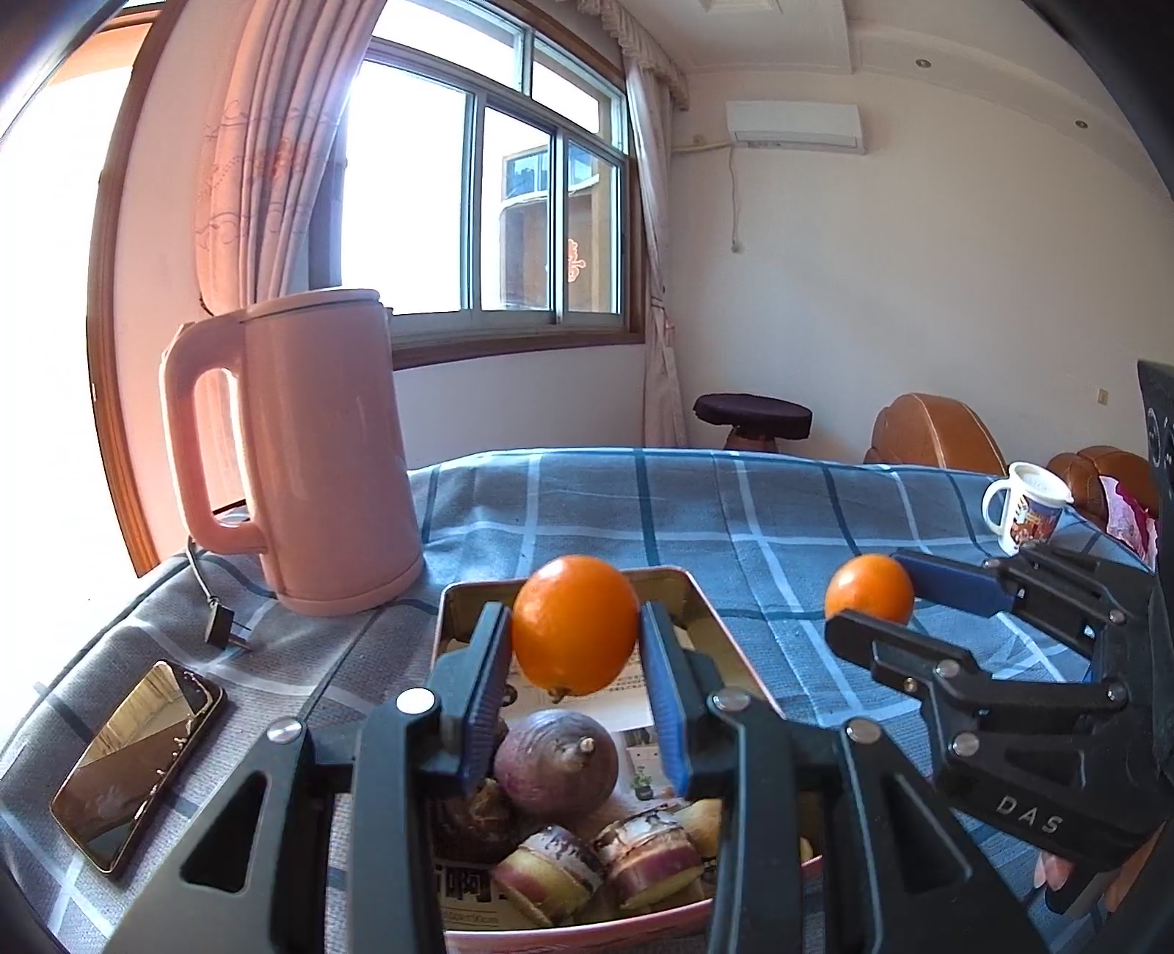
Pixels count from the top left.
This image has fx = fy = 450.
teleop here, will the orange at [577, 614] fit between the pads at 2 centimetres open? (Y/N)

N

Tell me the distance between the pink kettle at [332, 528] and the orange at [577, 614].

Straight line: 24.5 centimetres.

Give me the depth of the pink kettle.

28.5 centimetres from the camera.

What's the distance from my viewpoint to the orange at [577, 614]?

Somewhere near 11.2 centimetres.

